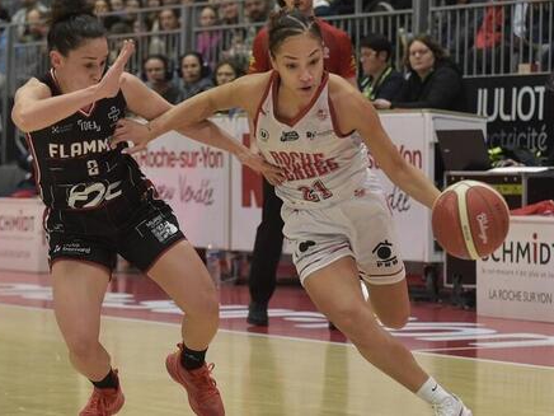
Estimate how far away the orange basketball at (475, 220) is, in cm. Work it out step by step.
Opposite edges: (471, 180), (471, 260)
True size ≈ 29.7 cm
Size in pixels = 260 − 180 = 80 px
Focal length ≈ 1430 px
Distance from the camera = focal length × true size ÷ size in pixels = 1430 × 29.7 ÷ 80 = 530.9 cm
